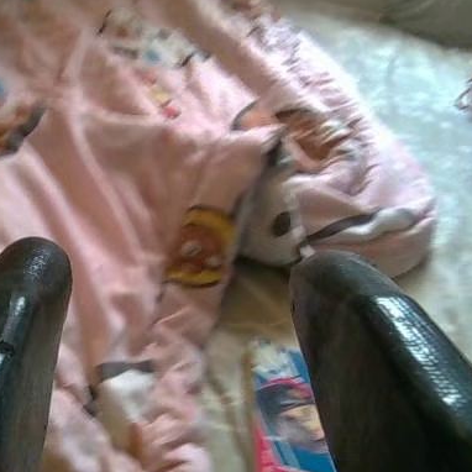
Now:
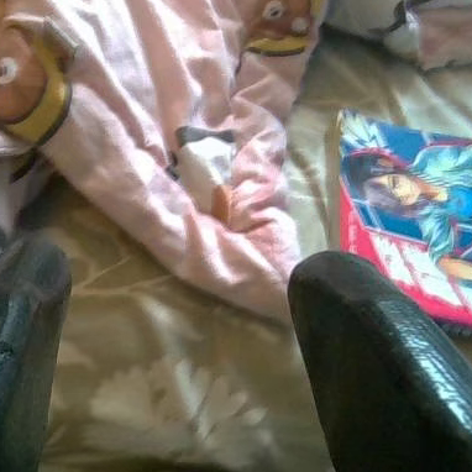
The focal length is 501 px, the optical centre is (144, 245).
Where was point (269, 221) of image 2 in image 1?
[183, 462]
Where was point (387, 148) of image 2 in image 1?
[298, 378]
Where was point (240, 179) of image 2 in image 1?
[156, 414]
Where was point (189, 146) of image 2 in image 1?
[108, 382]
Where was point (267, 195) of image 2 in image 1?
[181, 433]
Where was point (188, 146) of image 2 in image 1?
[106, 382]
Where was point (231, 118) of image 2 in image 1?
[152, 346]
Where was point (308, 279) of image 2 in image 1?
on the gripper
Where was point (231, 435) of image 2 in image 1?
out of view
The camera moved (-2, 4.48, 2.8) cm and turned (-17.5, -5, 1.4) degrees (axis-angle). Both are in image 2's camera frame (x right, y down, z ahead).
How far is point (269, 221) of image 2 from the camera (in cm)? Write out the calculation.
Same point in image 1: (183, 462)
Lens distortion: small
With the camera's turn undone = (183, 462) rotated by (17.5, 5, -1.4) degrees = (226, 297)
Parallax in y = 297 − 221 = 76 px
Pixels from centre = 297 − 245 = 52 px
Depth = (focal length × move down − pixels from centre × move ahead) / parallax = (501 × 4.48 − 52 × 2.8) / 76 = (2244.48 − 145.6) / 76 = 2098.88 / 76 = 27.6 cm
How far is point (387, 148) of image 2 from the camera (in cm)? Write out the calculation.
Same point in image 1: (298, 378)
Lens distortion: small
With the camera's turn undone = (298, 378) rotated by (17.5, 5, -1.4) degrees = (343, 219)
Parallax in y = 219 − 148 = 71 px
Pixels from centre = 219 − 245 = -26 px
Depth = (focal length × move down − pixels from centre × move ahead) / parallax = (501 × 4.48 − (-26) × 2.8) / 71 = (2244.48 − (-72.8)) / 71 = 2317.28 / 71 = 32.6 cm
